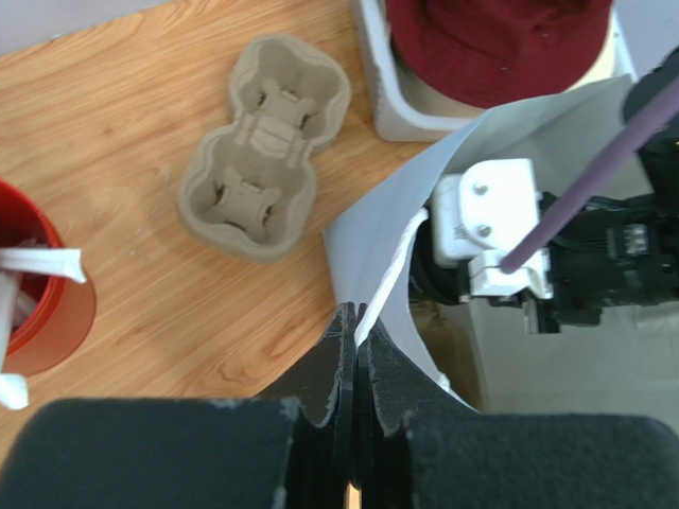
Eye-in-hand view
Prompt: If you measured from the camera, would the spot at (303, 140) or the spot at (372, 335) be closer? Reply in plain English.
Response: the spot at (372, 335)

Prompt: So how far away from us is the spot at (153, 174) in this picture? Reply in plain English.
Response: Close to 42.0 cm.

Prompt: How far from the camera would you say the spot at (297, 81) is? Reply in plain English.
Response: 45.2 cm, roughly.

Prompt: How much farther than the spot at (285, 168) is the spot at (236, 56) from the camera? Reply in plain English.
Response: Around 7.2 cm, I think.

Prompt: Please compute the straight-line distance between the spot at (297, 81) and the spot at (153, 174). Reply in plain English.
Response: I get 16.3 cm.

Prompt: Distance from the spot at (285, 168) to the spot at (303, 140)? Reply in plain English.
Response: Roughly 3.2 cm.

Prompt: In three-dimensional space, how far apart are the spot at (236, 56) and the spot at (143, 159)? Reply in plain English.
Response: approx 15.0 cm

